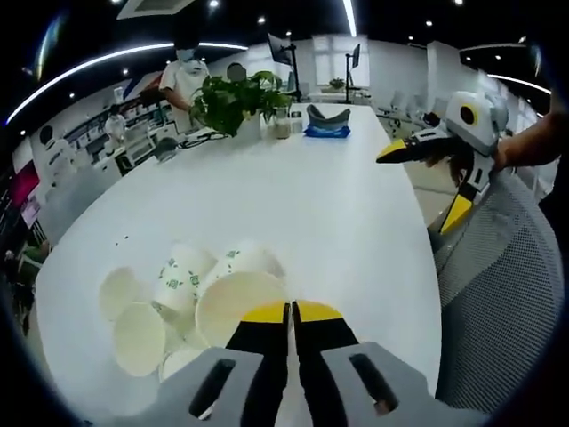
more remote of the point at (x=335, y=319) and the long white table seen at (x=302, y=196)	The long white table seen at (x=302, y=196).
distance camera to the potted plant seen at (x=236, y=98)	52.7 centimeters.
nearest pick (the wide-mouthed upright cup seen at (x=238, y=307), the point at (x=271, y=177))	The wide-mouthed upright cup seen at (x=238, y=307).
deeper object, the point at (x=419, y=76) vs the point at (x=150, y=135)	The point at (x=419, y=76).
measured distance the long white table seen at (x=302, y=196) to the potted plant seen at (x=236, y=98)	43.3 centimeters.
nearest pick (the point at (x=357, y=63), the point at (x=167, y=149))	The point at (x=167, y=149).
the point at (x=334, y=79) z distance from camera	328.8 centimeters.
